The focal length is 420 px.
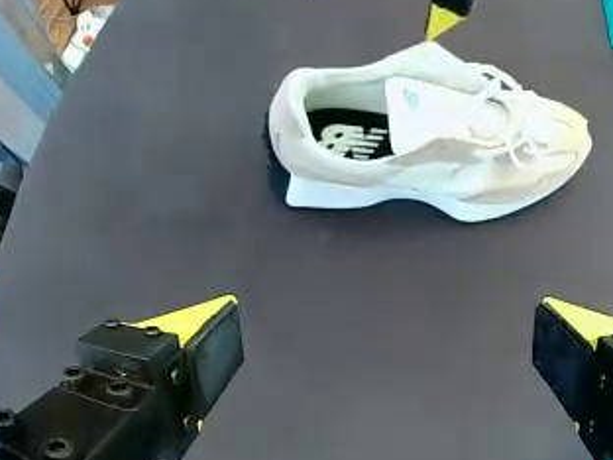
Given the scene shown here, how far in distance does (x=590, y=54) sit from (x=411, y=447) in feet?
1.566

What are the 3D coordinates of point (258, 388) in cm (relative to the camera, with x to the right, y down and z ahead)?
(-4.5, 13.4, 33.1)

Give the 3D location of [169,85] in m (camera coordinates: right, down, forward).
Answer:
(-0.151, -0.146, 0.407)

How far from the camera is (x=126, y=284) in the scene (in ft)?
1.182

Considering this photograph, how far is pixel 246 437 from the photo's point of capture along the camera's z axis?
0.322 metres

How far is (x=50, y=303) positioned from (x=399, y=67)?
1.309 ft

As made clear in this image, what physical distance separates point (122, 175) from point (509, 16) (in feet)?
1.544

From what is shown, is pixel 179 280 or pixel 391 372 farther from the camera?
pixel 179 280

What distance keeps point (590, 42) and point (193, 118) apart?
1.569 feet

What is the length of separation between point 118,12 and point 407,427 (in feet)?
1.834

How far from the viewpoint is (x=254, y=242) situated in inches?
14.19

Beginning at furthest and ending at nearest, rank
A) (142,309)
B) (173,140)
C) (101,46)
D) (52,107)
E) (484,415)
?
(52,107)
(101,46)
(173,140)
(142,309)
(484,415)

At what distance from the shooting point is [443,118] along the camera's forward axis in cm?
28.4

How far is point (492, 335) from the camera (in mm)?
323

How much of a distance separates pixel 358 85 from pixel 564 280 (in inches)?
10.10

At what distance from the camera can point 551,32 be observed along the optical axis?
15.37 inches

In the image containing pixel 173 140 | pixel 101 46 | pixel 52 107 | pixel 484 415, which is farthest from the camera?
pixel 52 107

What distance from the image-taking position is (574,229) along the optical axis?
0.335 m

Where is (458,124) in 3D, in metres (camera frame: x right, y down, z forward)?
(0.112, -0.077, 0.284)

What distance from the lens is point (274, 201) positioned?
0.367m

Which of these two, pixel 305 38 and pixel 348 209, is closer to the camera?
pixel 348 209

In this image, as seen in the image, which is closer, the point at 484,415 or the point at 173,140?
the point at 484,415

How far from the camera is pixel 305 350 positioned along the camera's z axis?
0.336 m
